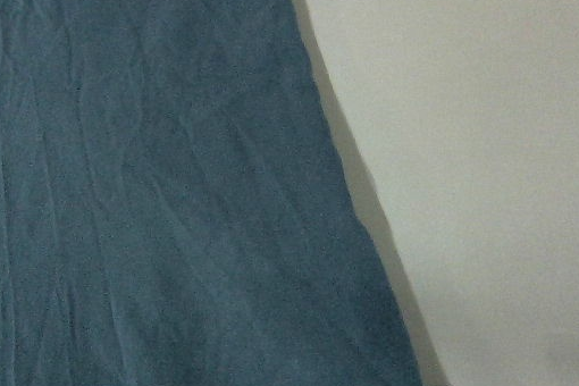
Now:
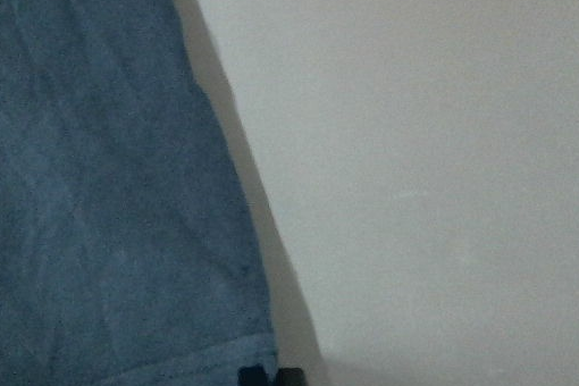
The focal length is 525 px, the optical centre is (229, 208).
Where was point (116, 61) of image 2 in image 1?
[284, 194]
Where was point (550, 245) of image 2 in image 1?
out of view
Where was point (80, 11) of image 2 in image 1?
[249, 145]
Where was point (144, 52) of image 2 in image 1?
[310, 188]
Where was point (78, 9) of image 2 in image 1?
[248, 143]
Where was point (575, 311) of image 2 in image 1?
out of view
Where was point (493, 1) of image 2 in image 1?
out of view
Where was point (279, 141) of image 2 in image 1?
[435, 279]
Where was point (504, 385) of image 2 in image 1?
out of view
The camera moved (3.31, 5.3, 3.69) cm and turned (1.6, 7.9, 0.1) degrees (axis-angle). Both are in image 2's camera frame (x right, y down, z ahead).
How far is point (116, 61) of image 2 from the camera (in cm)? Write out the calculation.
Same point in image 1: (284, 194)
Lens distortion: small
Corrected for the turn = (284, 194) rotated by (-1.6, -7.9, -0.1) degrees = (211, 209)
Disparity in y = 209 − 61 = 148 px
Pixels from centre = 209 − 208 = 1 px
Depth = (focal length × move down − pixels from centre × move ahead) ÷ disparity = (525 × 5.3 − 1 × 3.69) ÷ 148 = (2782.5 − 3.69) ÷ 148 = 2778.81 ÷ 148 = 18.8 cm
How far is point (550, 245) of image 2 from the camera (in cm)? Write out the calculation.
Same point in image 1: out of view, so can't triangulate
Estimated depth ≈ 13.8 cm
